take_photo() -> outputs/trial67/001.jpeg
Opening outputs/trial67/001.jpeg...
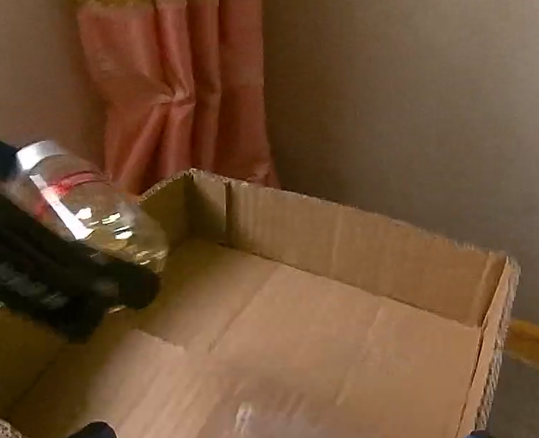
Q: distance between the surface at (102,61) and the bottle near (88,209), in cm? 54.9
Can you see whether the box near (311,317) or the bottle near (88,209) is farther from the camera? box
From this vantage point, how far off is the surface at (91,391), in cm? 29.7
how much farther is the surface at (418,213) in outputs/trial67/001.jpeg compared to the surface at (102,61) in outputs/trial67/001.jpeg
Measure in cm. 24.4
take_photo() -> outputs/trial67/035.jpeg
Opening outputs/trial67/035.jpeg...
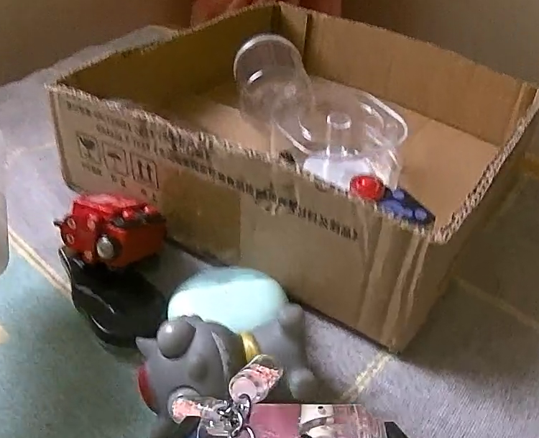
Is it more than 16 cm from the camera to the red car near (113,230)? Yes.
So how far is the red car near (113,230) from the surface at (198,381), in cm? 9.9
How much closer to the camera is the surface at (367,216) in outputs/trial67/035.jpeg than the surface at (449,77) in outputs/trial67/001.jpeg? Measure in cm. 56.9
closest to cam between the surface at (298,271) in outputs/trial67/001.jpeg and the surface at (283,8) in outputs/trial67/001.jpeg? surface at (298,271) in outputs/trial67/001.jpeg
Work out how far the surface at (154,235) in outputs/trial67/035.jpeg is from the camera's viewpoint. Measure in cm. 28.9
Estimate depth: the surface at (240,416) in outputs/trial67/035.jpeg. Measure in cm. 12.3
